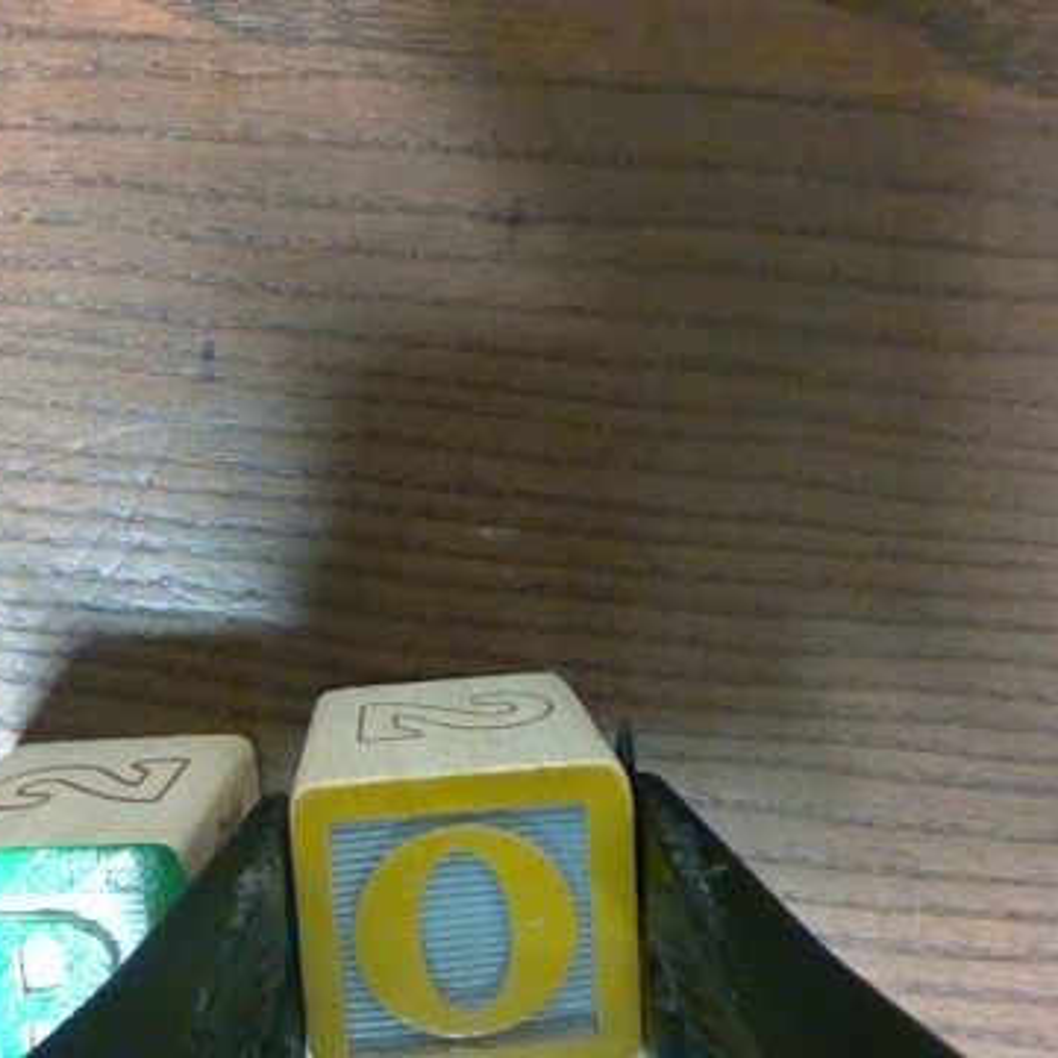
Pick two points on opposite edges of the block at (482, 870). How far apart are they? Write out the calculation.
Real span ≈ 2.9 cm
Edge pixels: (297, 880), (632, 862)
Apparent span = √((632 - 297)² + (880 - 862)²) = 335 px
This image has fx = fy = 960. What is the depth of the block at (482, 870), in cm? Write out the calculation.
Depth = focal length · real span / apparent span = 960 · 2.9 / 335 = 8.3 cm
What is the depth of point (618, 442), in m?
0.109
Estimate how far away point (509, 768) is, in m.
0.084
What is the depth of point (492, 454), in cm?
11.0
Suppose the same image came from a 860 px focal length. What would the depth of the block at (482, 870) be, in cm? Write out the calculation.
Depth = focal length · real span / apparent span = 860 · 2.9 / 335 = 7.4 cm
